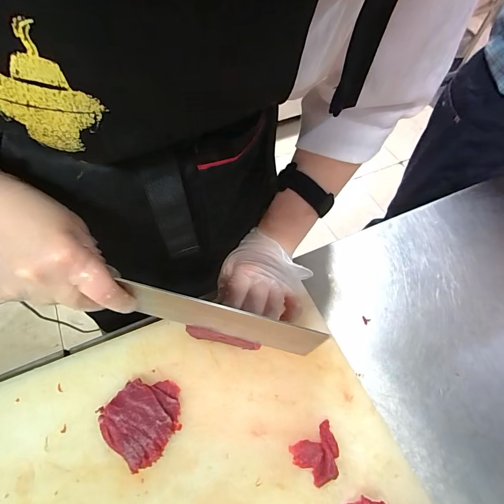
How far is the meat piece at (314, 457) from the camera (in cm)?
27.7
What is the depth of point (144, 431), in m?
0.280
